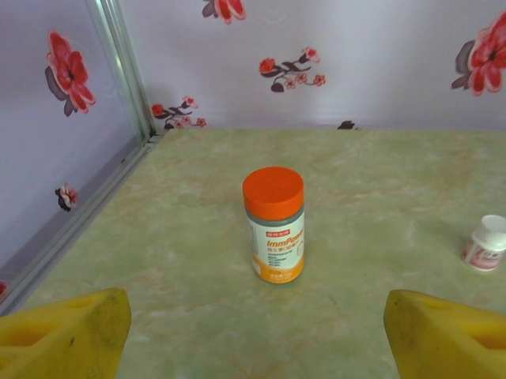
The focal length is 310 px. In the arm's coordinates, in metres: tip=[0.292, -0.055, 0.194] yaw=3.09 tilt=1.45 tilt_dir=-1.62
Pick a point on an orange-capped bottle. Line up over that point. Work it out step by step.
Orange-capped bottle: at (274, 225)
Spot straight below the gripper: below the image
Offset right in the image: about 0.008 m
Offset up in the image: about 0.130 m
Image right, in the arm's axes = (cos(yaw), sin(yaw)) = (cos(3.09), sin(3.09)) = (-0.999, 0.052)
Image up, in the arm's axes = (-sin(yaw), cos(yaw)) = (-0.052, -0.999)
Move = offset right * image right + offset up * image up = 0.008 * (-0.999, 0.052) + 0.130 * (-0.052, -0.999) = (-0.015, -0.129) m
Target = tip + move = (0.292, -0.055) + (-0.015, -0.129) = (0.277, -0.184) m
Length of the move = sqrt((-0.015)^2 + (-0.129)^2) = 0.130 m
Lined up before moving (within 0.02 m)? 0.130 >= 0.02, so no
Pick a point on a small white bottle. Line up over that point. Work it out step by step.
Small white bottle: at (484, 244)
Spot straight below the gripper: below the image
Offset right in the image: about 0.201 m
Offset up in the image: about 0.144 m
Image right, in the arm's axes = (cos(yaw), sin(yaw)) = (cos(3.09), sin(3.09)) = (-0.999, 0.052)
Image up, in the arm's axes = (-sin(yaw), cos(yaw)) = (-0.052, -0.999)
Move = offset right * image right + offset up * image up = 0.201 * (-0.999, 0.052) + 0.144 * (-0.052, -0.999) = (-0.208, -0.133) m
Target = tip + move = (0.292, -0.055) + (-0.208, -0.133) = (0.084, -0.188) m
Length of the move = sqrt((-0.208)^2 + (-0.133)^2) = 0.247 m
Lined up before moving (within 0.02 m)? 0.247 >= 0.02, so no
